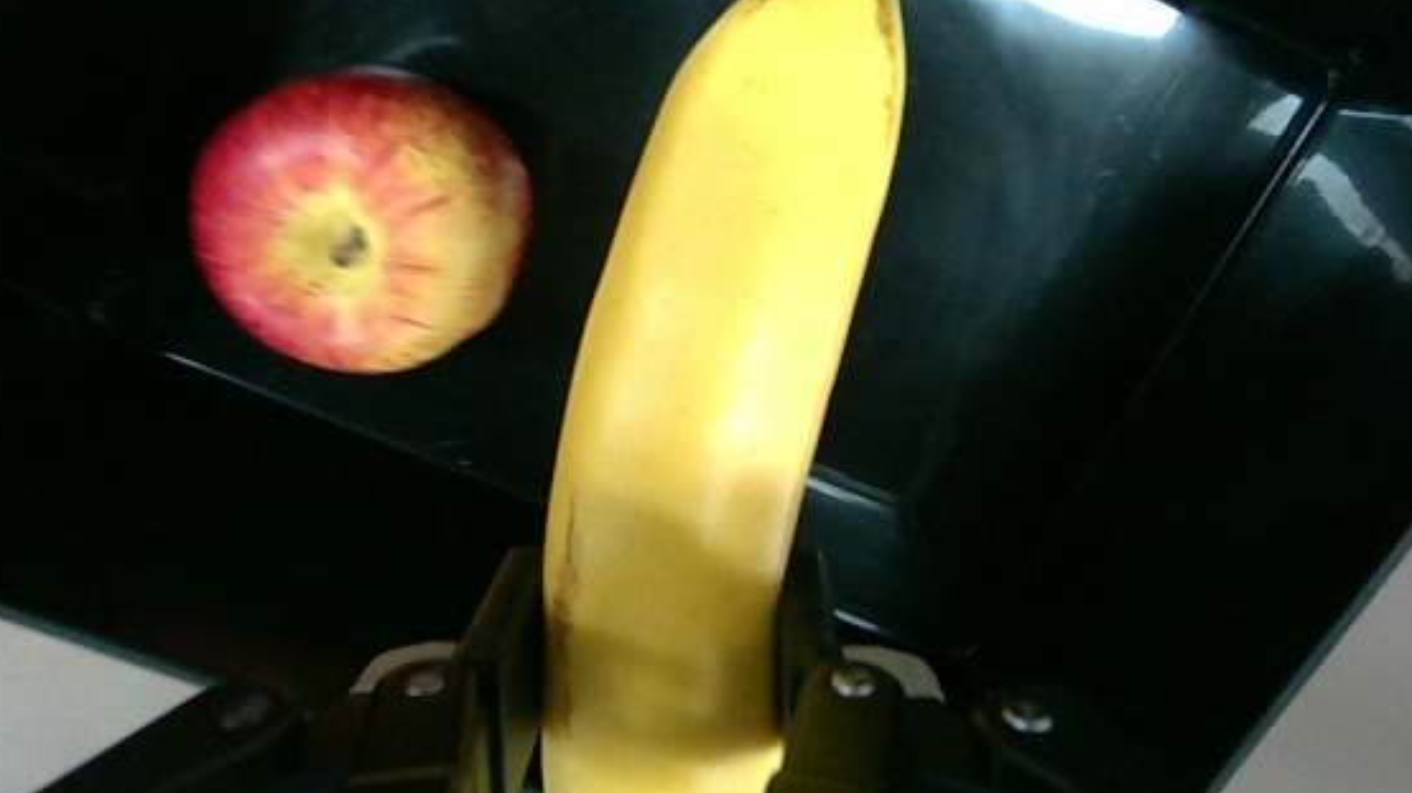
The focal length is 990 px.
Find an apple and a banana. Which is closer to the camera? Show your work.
Apple: at (360, 220), depth ≈ 21.6 cm
Banana: at (714, 409), depth ≈ 13.5 cm
Compare the depths: 13.5 < 21.6
Closer: banana
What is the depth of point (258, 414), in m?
0.295
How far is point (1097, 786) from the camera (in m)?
0.098
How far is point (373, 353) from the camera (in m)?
0.227
